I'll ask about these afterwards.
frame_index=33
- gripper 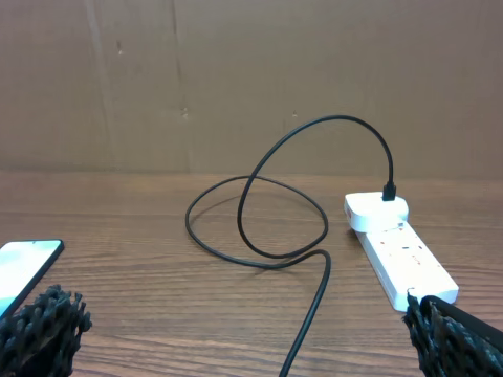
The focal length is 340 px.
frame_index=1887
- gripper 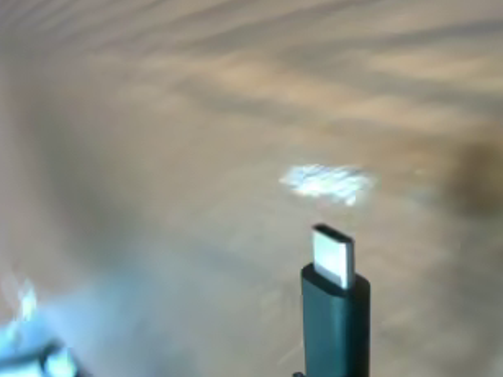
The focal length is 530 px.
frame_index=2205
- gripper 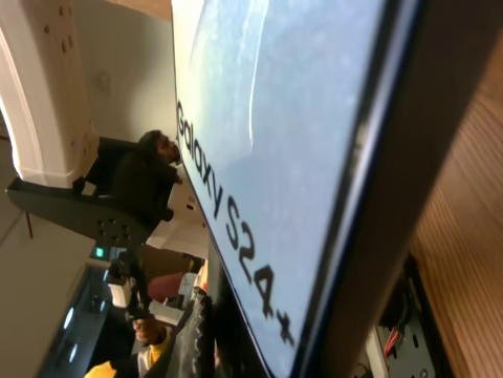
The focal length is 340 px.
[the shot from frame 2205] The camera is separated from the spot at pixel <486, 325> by 0.366 m.
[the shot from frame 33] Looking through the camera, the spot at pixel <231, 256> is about 0.407 m away.
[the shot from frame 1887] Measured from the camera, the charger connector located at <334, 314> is 0.078 m away.
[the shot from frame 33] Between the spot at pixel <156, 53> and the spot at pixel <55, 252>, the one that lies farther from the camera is the spot at pixel <156, 53>.
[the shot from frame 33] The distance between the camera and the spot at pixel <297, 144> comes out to 0.603 m.
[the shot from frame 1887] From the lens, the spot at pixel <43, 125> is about 0.329 m away.
